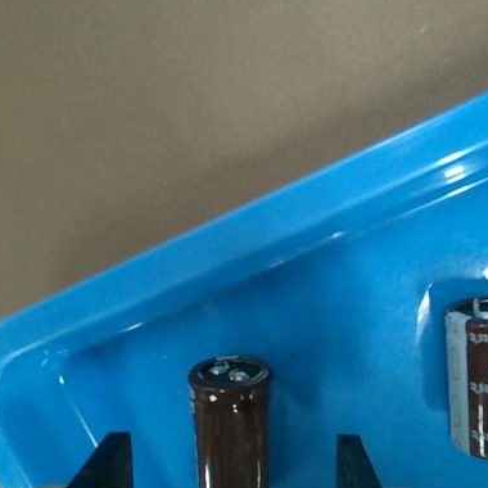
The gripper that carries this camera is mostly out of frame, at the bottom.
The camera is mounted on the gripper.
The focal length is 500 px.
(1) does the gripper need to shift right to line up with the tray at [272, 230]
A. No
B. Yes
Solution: B.
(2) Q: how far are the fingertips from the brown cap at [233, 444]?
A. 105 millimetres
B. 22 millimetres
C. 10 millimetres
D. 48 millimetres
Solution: C.
